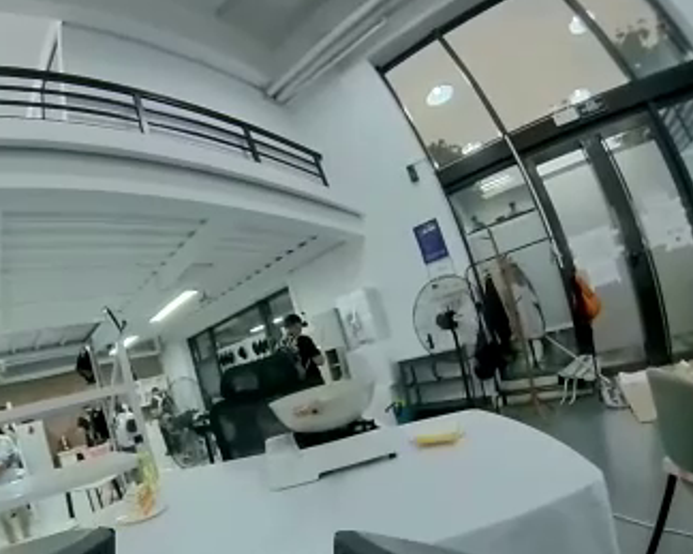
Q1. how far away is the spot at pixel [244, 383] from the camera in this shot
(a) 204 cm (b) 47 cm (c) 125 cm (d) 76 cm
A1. c

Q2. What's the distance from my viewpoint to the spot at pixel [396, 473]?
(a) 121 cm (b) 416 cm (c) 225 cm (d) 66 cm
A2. d

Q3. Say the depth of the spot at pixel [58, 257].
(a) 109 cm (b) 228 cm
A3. b

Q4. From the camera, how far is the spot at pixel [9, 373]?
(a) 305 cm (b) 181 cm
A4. a

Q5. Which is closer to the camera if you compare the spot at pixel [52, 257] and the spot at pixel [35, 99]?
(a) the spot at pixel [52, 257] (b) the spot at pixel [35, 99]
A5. b

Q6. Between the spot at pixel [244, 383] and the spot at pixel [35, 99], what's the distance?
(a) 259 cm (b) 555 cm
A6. a

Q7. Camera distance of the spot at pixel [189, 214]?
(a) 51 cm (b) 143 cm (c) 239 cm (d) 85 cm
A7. c

